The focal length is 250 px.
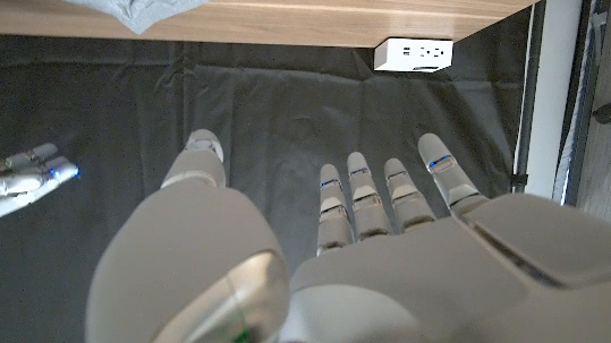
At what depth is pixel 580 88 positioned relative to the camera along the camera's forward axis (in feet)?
3.477

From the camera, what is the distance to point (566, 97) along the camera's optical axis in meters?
1.094

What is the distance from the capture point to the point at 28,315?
55.9 centimetres

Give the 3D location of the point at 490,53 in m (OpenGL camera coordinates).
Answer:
(0.419, 0.246, -0.587)

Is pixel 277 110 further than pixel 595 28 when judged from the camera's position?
No

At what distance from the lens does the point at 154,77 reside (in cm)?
55.2

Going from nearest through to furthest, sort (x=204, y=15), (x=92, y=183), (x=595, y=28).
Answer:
(x=204, y=15) < (x=92, y=183) < (x=595, y=28)

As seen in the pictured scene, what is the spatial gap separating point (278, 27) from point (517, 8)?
1.273 ft

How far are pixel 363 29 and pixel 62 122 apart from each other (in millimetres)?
654

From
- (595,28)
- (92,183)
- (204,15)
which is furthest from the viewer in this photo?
(595,28)

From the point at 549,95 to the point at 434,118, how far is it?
87.3 centimetres

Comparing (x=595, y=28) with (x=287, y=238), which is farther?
(x=595, y=28)

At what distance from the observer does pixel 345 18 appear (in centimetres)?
44.0

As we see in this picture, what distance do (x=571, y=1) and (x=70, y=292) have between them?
6.261 ft

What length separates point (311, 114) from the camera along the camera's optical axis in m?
0.590

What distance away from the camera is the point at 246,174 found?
58.5cm

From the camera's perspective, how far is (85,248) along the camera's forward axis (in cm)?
55.7

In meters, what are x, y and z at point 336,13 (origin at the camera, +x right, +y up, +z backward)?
(0.050, 0.239, -0.420)

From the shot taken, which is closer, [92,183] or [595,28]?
[92,183]

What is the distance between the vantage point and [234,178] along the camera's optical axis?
1.913 ft

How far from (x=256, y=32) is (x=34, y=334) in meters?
0.812

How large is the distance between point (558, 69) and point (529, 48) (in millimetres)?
789

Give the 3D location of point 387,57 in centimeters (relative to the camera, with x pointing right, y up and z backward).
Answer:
(16.7, 21.5, -52.4)
